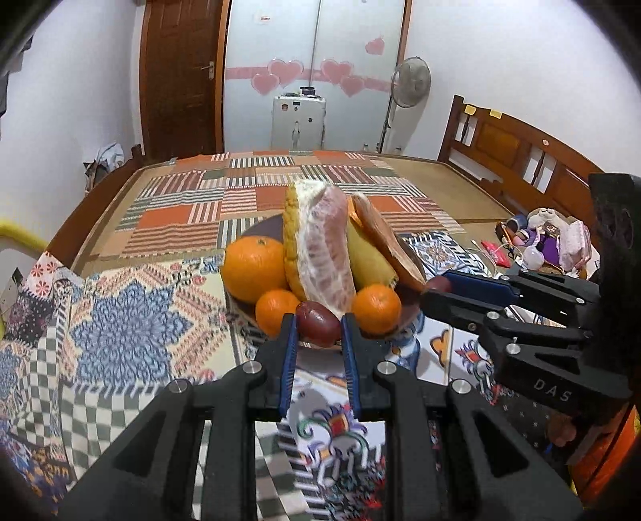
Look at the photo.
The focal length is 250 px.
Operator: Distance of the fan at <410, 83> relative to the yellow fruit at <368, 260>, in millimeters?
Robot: 1770 mm
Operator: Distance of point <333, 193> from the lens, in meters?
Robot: 0.192 m
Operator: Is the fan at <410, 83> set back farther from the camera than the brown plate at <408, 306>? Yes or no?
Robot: yes
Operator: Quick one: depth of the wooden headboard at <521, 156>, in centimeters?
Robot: 91.9 cm
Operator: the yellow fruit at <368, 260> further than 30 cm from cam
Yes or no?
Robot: no
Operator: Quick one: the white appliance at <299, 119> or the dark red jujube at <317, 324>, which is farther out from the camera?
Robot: the white appliance
